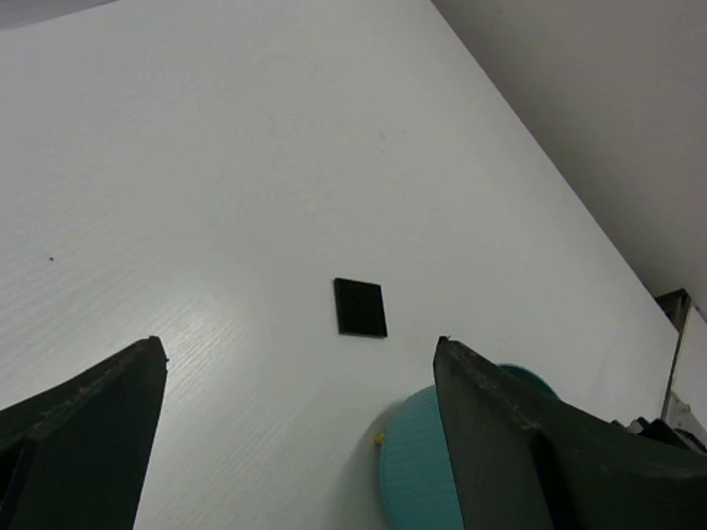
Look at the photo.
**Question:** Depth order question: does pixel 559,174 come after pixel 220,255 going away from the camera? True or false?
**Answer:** True.

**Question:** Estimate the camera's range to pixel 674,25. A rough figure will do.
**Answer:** I'd say 72cm.

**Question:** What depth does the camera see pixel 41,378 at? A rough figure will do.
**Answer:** Roughly 31cm from the viewpoint.

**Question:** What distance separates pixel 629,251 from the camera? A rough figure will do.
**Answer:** Looks like 89cm.

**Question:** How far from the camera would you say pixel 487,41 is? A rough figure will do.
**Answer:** I'd estimate 84cm.

